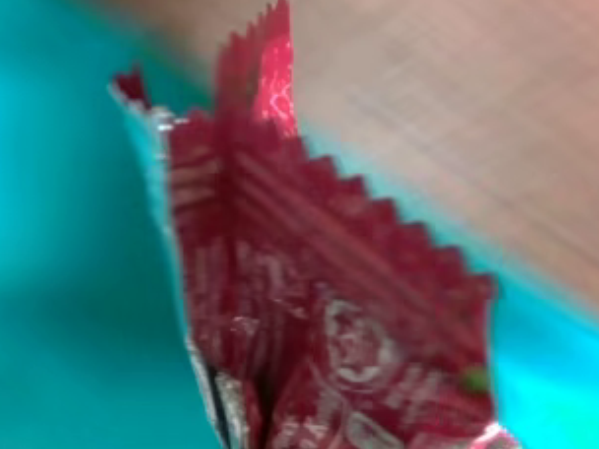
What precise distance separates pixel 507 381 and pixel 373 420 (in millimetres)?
36

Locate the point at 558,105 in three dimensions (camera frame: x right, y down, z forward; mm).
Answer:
(48, -22, 125)

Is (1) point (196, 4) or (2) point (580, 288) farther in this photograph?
(2) point (580, 288)

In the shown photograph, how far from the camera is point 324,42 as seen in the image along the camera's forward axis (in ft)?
0.377

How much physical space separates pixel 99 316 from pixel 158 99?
39 mm

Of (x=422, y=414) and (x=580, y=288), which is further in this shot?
(x=580, y=288)

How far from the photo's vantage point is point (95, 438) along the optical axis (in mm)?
112

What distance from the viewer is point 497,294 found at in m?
0.125

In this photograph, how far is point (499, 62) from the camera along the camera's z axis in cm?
12.2

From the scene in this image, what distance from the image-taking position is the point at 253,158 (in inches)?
4.13

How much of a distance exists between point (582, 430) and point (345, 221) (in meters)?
0.070

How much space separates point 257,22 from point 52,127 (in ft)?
0.127

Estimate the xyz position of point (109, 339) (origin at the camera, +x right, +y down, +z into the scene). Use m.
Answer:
(-0.034, 0.021, 0.111)

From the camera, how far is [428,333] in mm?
109

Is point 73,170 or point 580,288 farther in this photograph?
point 580,288

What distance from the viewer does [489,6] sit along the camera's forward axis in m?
0.120

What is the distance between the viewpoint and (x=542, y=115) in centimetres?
12.5

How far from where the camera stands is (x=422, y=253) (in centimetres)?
11.6

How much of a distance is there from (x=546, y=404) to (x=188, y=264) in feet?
0.256

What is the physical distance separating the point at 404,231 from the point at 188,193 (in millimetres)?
40

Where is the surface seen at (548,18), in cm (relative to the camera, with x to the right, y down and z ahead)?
(4.5, -3.7, 12.3)
